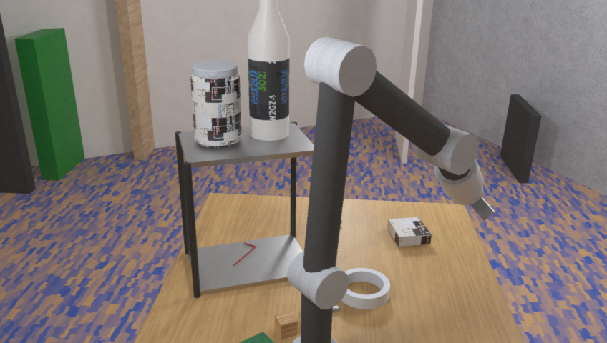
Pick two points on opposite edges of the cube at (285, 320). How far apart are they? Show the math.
Real span ≈ 4.2 cm
Endpoints: (283, 312), (289, 336)
Apparent span = √((289 − 283)² + (336 − 312)²) = 25 px
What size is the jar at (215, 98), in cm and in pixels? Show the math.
Real span ≈ 15.4 cm
Endpoints: (214, 60), (217, 147)
Apparent span = √((217 − 214)² + (147 − 60)²) = 87 px
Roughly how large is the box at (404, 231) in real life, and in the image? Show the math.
Real span ≈ 8.4 cm
Endpoints: (391, 232), (428, 230)
Apparent span = √((428 − 391)² + (232 − 230)²) = 37 px
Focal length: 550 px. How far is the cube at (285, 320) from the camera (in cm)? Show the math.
Depth = focal length × real span / apparent span = 550 × 4.2 / 25 = 92.4 cm
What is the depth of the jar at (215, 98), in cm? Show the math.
Depth = focal length × real span / apparent span = 550 × 15.4 / 87 = 97.4 cm
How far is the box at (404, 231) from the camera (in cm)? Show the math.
Depth = focal length × real span / apparent span = 550 × 8.4 / 37 = 124.9 cm
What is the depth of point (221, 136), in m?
0.98
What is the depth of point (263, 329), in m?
0.96
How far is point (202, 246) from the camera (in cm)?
120.2
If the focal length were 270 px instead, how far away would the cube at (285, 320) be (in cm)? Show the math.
Depth = focal length × real span / apparent span = 270 × 4.2 / 25 = 45.4 cm
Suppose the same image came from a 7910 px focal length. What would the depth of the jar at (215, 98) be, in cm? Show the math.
Depth = focal length × real span / apparent span = 7910 × 15.4 / 87 = 1400.2 cm
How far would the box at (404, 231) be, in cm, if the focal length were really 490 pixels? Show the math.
Depth = focal length × real span / apparent span = 490 × 8.4 / 37 = 111.2 cm
